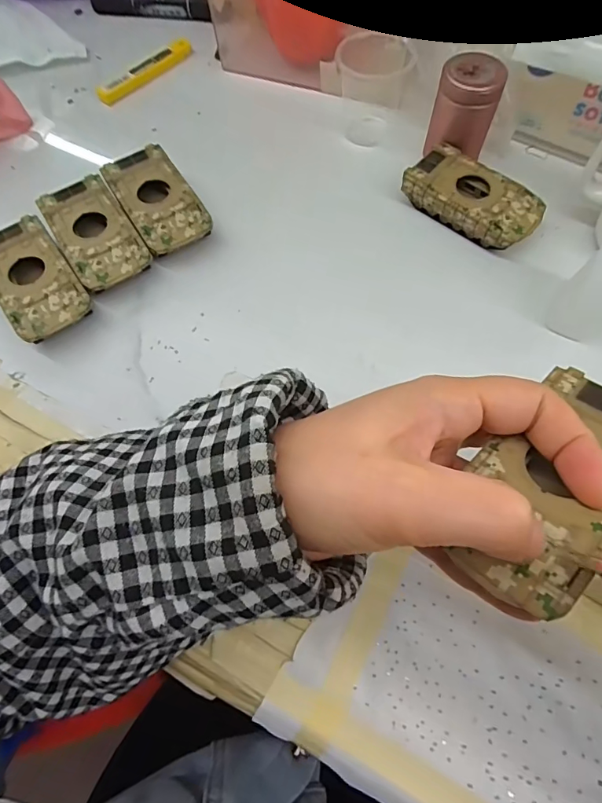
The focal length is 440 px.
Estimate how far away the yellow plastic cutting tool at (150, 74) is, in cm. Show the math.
Opposite edges: (99, 100), (191, 44)
Real span across the line of sight: about 10.0 cm
Span in pixels = sqrt((191 - 99)^2 + (100 - 44)^2) = 108 px
Depth = focal length * real span / span in pixels = 440 * 10.0 / 108 = 40.7 cm
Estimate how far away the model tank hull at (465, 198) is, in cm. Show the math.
Opposite edges: (411, 166), (531, 235)
Real span across the line of sight: about 10.3 cm
Span in pixels = sqrt((531 - 411)^2 + (235 - 166)^2) = 138 px
Depth = focal length * real span / span in pixels = 440 * 10.3 / 138 = 32.8 cm
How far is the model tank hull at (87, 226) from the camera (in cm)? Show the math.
Opposite edges: (66, 186), (123, 281)
Real span across the line of sight: about 8.0 cm
Span in pixels = sqrt((123 - 66)^2 + (281 - 186)^2) = 111 px
Depth = focal length * real span / span in pixels = 440 * 8.0 / 111 = 31.7 cm
